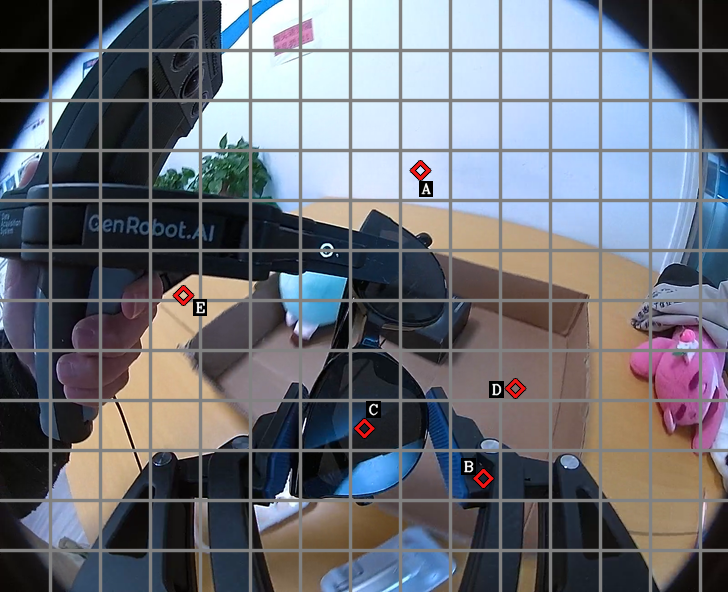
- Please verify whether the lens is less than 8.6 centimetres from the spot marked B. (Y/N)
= Y
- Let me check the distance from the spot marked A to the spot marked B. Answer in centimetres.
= 92.8
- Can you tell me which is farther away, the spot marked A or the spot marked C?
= spot marked A
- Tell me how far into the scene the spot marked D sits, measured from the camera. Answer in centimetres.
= 30.7
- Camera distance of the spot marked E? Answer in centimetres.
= 56.2
